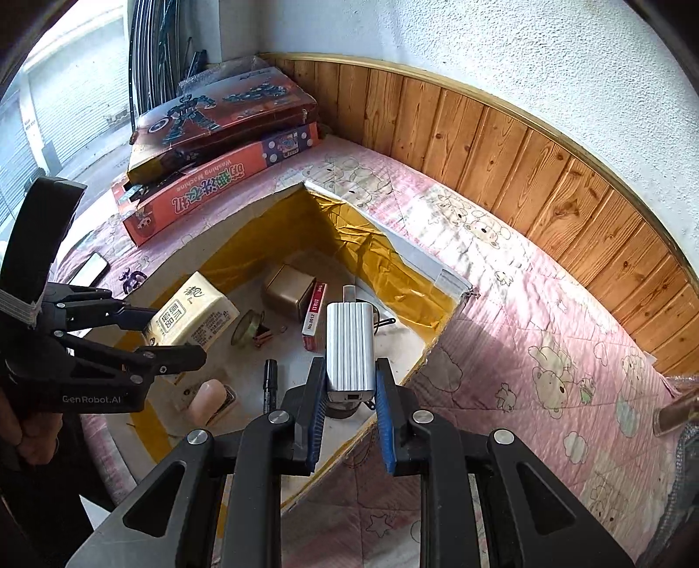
- The pink quilted bed cover at pixel x=546, y=358 — depth?
- 0.305 m
- How far away does the ribbed silver charger at pixel x=351, y=350 sit from the point where this was shot?
- 0.115 m
- Compute the depth of the robot-kit carton at pixel x=223, y=114 in camera coordinates.
- 0.454 m
